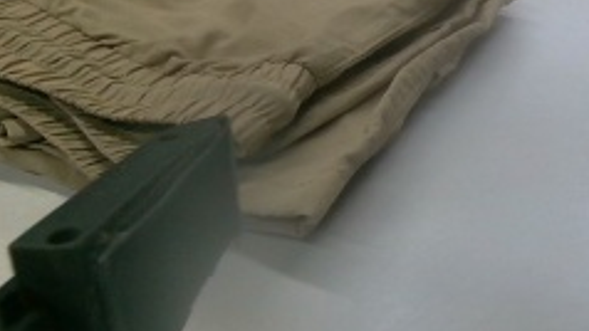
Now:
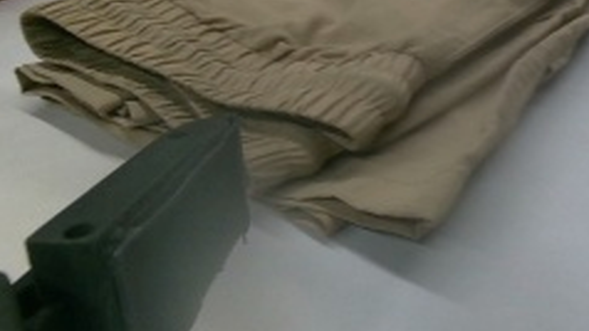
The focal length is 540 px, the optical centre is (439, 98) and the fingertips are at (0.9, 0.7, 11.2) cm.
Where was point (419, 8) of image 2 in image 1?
[315, 20]
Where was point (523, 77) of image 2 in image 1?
[408, 82]
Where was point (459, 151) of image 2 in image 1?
[342, 152]
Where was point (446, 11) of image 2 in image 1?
[337, 22]
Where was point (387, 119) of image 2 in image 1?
[275, 126]
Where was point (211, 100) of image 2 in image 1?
[95, 115]
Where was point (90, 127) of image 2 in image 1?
out of view
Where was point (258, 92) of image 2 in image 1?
[146, 105]
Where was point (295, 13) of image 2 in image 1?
[191, 28]
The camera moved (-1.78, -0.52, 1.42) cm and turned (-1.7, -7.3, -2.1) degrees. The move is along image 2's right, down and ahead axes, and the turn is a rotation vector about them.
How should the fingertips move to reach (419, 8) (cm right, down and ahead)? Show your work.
In image 1: (315, 20)
Lens distortion: small
With the camera's turn undone = (315, 20) rotated by (1.7, 7.3, 2.1) degrees = (388, 2)
Shift in x = 388 - 419 = -31 px
Pixels from centre = 388 - 439 = -51 px
Depth = (focal length · move right - pixels from centre · move ahead) / shift = (540 · (-1.78) - (-51) · 1.42) / (-31) = (-961.2 - (-72.42)) / (-31) = -888.78 / (-31) = 28.7 cm
Right of the camera = (x - centre x) · depth / focal length = (419 - 439) · 28.7 / 540 = -1.1 cm
Down from the camera = (y - centre y) · depth / focal length = (8 - 98) · 28.7 / 540 = -4.8 cm
From the fingertips = (right, down, depth) - fingertips = (-1.1, -4.8, 28.7) - (0.9, 0.7, 11.2) = (-2.0, -5.5, 17.5) cm
Between the fingers? no
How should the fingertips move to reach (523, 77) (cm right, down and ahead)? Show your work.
In image 1: (408, 82)
Lens distortion: small
With the camera's turn undone = (408, 82) rotated by (1.7, 7.3, 2.1) degrees = (478, 66)
Shift in x = 478 - 523 = -45 px
Pixels from centre = 478 - 439 = 39 px
Depth = (focal length · move right - pixels from centre · move ahead) / shift = (540 · (-1.78) - 39 · 1.42) / (-45) = (-961.2 - 55.38) / (-45) = -1016.58 / (-45) = 22.6 cm
Right of the camera = (x - centre x) · depth / focal length = (523 - 439) · 22.6 / 540 = 3.5 cm
Down from the camera = (y - centre y) · depth / focal length = (77 - 98) · 22.6 / 540 = -0.9 cm
From the fingertips = (right, down, depth) - fingertips = (3.5, -0.9, 22.6) - (0.9, 0.7, 11.2) = (2.6, -1.6, 11.4) cm
Between the fingers? no
